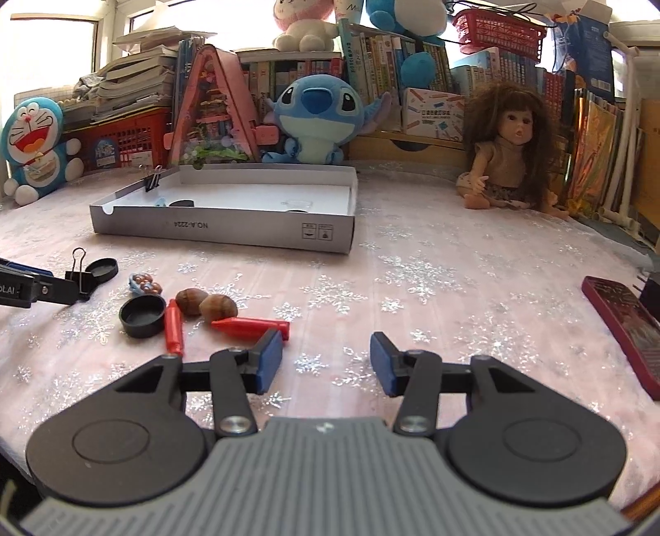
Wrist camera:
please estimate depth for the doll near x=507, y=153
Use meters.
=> 0.436 m
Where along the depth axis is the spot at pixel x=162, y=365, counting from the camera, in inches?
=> 3.1 in
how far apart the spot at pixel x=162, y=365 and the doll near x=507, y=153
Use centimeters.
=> 55.3 cm
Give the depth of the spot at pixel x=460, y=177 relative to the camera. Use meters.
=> 0.494 m
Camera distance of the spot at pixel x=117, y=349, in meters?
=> 0.151 m
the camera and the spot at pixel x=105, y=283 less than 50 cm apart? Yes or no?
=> yes
